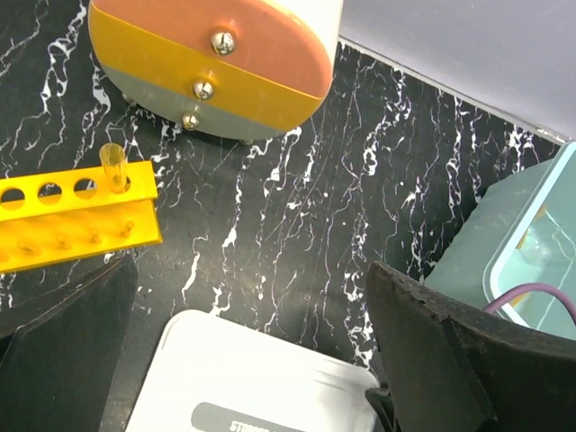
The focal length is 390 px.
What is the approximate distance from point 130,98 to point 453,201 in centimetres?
51.5

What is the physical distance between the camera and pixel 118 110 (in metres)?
0.472

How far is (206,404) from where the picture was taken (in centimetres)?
44.6

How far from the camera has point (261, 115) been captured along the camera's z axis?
41.9 cm

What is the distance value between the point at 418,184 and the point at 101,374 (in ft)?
1.944

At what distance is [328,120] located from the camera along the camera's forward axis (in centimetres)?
59.1

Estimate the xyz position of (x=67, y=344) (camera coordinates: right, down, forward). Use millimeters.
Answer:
(-54, 31, 90)

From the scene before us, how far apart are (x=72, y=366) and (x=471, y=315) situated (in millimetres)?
99

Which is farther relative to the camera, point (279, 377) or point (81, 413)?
point (279, 377)

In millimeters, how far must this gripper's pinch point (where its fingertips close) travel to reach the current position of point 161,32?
263

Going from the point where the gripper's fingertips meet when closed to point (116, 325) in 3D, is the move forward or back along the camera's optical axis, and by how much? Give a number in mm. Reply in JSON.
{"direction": "back", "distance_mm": 24}

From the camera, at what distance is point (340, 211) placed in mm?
571

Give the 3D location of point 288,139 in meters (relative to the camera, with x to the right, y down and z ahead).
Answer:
(-0.001, -0.110, 0.559)

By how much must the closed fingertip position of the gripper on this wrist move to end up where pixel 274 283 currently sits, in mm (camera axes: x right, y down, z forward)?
(-2, 70, 363)

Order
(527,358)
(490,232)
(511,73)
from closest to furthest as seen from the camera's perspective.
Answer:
(527,358) < (490,232) < (511,73)

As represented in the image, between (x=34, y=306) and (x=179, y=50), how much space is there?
0.304m

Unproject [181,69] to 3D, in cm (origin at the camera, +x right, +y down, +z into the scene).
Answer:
(-10.2, -13.9, 36.3)

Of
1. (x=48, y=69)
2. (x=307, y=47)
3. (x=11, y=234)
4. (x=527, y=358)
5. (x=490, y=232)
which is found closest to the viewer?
(x=527, y=358)

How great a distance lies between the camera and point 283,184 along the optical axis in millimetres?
543

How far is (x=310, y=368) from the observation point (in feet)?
1.658

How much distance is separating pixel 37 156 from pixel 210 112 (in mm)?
208

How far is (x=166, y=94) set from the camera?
1.352 ft

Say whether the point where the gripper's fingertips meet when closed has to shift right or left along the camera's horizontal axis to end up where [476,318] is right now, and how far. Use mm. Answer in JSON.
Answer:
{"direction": "right", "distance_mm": 59}

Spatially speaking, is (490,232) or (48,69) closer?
(48,69)

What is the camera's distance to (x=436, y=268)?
1.962 ft

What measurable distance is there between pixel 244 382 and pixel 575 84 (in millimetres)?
703

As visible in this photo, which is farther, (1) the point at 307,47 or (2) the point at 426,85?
(2) the point at 426,85
